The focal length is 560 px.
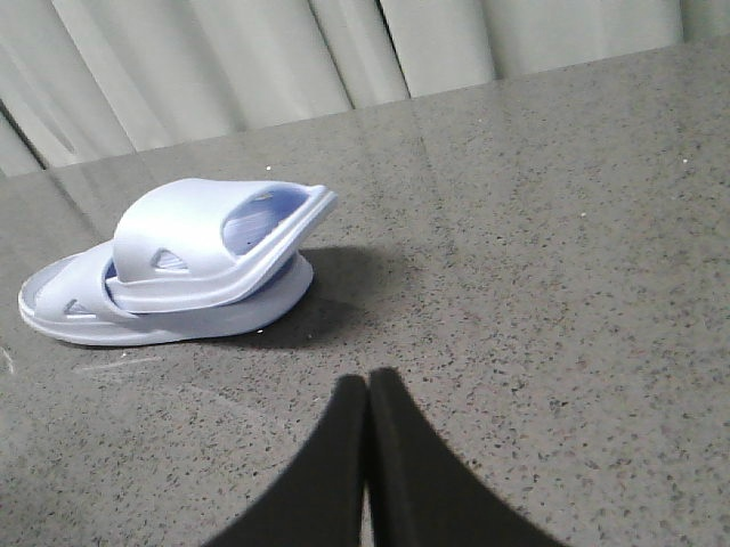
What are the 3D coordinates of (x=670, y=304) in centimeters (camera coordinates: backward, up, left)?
(-26.6, -2.0, -14.2)

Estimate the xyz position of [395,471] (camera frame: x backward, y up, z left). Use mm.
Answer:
(-77, -29, -4)

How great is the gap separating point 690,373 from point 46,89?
87.5cm

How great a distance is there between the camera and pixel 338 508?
6.8 cm

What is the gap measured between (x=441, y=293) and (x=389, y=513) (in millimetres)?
264

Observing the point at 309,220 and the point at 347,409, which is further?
the point at 309,220

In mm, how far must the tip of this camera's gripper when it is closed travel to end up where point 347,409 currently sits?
23

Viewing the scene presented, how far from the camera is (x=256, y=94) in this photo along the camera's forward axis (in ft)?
2.31

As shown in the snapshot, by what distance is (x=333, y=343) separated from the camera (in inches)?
12.86

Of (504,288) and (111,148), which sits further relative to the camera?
(111,148)

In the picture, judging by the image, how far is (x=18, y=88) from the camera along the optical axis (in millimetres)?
848

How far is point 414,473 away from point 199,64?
0.72 metres

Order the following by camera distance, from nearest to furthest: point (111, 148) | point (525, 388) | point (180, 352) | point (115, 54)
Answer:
point (525, 388) → point (180, 352) → point (115, 54) → point (111, 148)

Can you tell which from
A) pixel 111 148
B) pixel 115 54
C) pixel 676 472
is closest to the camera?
pixel 676 472

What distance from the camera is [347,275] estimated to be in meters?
0.38

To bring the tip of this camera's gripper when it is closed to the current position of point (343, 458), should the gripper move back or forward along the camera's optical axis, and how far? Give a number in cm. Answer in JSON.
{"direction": "back", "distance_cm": 3.7}

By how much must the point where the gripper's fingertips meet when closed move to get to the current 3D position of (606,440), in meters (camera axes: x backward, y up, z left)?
(-0.106, -0.039, -0.093)

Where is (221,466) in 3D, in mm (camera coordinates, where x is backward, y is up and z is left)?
(-280, -102, 74)

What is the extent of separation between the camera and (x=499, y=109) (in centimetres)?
51.3

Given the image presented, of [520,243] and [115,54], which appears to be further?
[115,54]

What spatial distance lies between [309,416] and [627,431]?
148 mm

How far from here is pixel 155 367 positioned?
368 millimetres

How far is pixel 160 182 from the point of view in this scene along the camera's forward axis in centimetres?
67.8

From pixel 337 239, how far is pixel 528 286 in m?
0.16

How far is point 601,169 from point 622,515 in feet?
0.80

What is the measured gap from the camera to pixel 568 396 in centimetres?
24.5

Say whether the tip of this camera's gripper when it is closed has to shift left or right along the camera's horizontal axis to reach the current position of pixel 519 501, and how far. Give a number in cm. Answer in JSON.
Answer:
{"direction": "right", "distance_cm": 5.7}
